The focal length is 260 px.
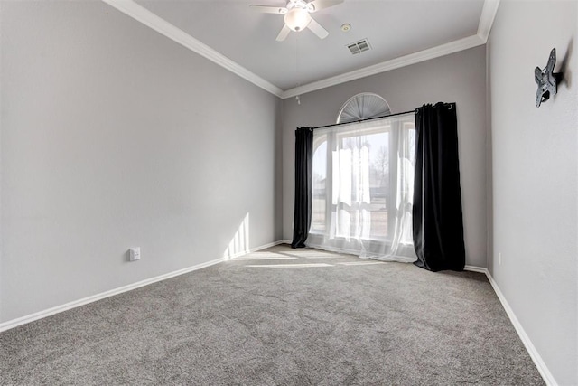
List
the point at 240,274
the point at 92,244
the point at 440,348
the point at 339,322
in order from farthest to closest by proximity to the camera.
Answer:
the point at 240,274, the point at 92,244, the point at 339,322, the point at 440,348

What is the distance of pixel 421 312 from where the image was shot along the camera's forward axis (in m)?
2.11

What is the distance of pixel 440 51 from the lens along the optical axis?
3.35m

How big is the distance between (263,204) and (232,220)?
2.43ft

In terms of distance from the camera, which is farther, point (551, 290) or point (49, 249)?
point (49, 249)

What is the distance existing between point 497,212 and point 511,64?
4.46 ft

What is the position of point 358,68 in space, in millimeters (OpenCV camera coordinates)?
(1064, -1895, 3902)

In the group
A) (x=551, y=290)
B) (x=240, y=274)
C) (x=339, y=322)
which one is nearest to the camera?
(x=551, y=290)

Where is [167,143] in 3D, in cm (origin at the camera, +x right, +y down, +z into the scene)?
(-141, -58, 298)

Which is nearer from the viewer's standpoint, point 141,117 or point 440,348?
point 440,348

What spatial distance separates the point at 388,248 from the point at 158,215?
3.08 meters

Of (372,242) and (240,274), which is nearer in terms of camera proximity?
(240,274)

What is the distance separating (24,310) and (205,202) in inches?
74.8

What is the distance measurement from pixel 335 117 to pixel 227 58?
1.88 meters

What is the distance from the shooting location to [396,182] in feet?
11.9

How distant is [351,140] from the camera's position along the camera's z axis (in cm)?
406

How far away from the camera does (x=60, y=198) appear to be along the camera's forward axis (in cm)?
216

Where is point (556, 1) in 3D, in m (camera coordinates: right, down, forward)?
(1.38, -0.98, 1.32)

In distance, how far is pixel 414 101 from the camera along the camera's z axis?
3549mm

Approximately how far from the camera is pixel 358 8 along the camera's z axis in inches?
104

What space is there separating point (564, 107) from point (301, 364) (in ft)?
6.25

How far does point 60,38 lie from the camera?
216 centimetres

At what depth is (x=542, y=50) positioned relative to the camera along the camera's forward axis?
1513 millimetres
